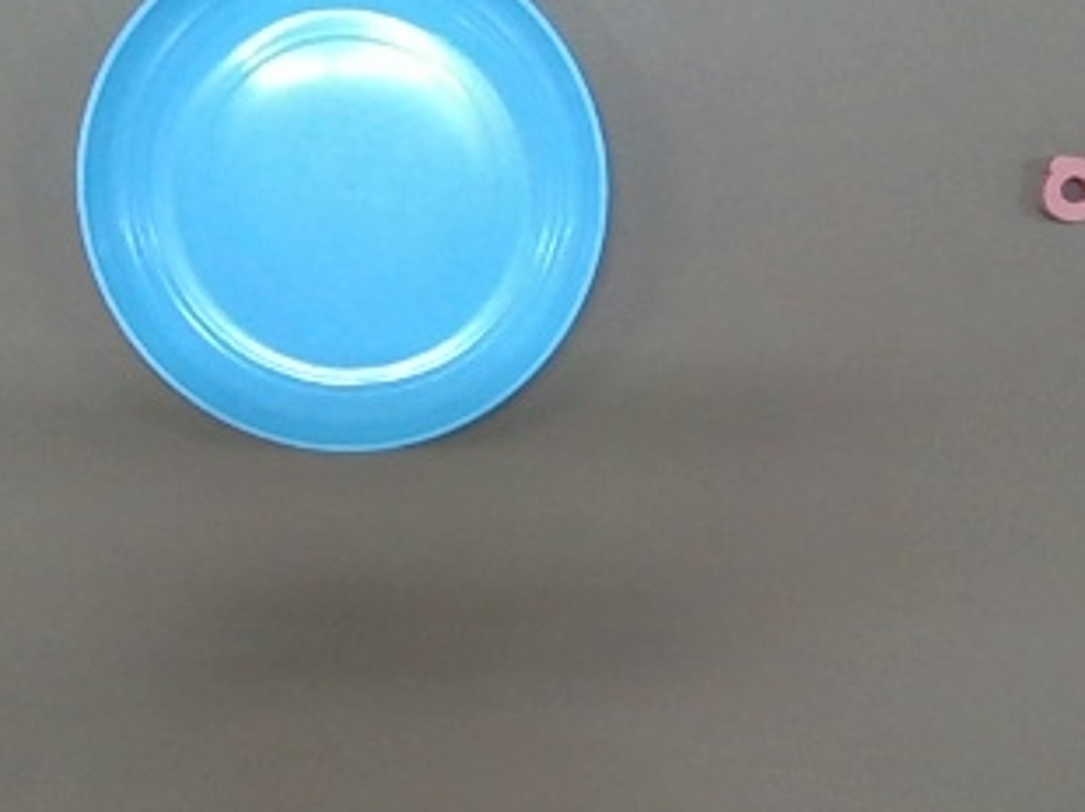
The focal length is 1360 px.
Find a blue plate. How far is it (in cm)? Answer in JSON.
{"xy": [337, 138], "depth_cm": 51.9}
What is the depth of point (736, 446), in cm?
55.7
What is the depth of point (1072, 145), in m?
0.536
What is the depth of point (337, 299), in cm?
53.2
